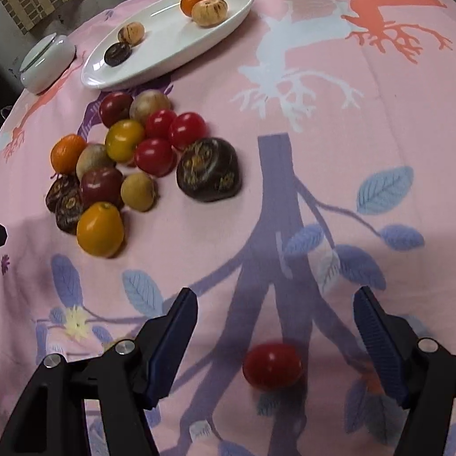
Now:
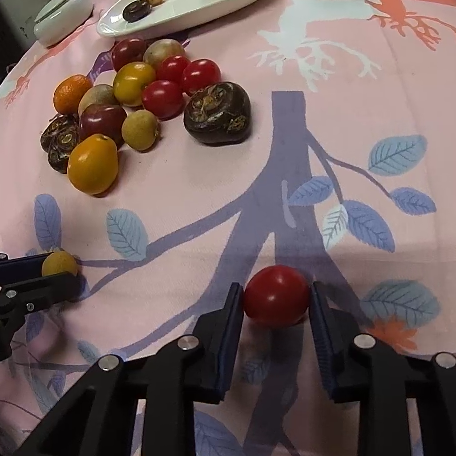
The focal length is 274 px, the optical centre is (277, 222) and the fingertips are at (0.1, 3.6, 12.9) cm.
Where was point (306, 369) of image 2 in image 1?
[313, 402]
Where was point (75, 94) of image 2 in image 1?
[71, 156]
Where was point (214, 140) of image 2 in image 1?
[208, 198]
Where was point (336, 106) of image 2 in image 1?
[321, 146]
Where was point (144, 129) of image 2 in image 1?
[141, 193]
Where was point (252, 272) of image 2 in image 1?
[257, 323]
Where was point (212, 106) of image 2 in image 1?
[201, 167]
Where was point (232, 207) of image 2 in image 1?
[233, 262]
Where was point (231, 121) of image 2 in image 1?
[221, 180]
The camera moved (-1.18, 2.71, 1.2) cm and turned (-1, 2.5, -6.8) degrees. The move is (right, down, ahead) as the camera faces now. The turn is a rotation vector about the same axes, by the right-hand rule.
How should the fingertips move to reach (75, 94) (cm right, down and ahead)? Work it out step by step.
In image 1: (71, 156)
Lens distortion: too large to triangulate
Depth ≈ 18.5 cm
Right of the camera ≈ -19.1 cm
Down from the camera ≈ -12.0 cm
From the fingertips = (right, down, depth) − fingertips = (-19.1, -12.0, 18.5) − (0.1, 3.6, 12.9) = (-19.2, -15.6, 5.6) cm
Between the fingers? no
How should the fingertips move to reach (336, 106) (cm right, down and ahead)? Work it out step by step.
In image 1: (321, 146)
Lens distortion: too large to triangulate
Depth ≈ 17.6 cm
Right of the camera ≈ 4.1 cm
Down from the camera ≈ -8.0 cm
From the fingertips = (right, down, depth) − fingertips = (4.1, -8.0, 17.6) − (0.1, 3.6, 12.9) = (4.0, -11.6, 4.7) cm
Between the fingers? no
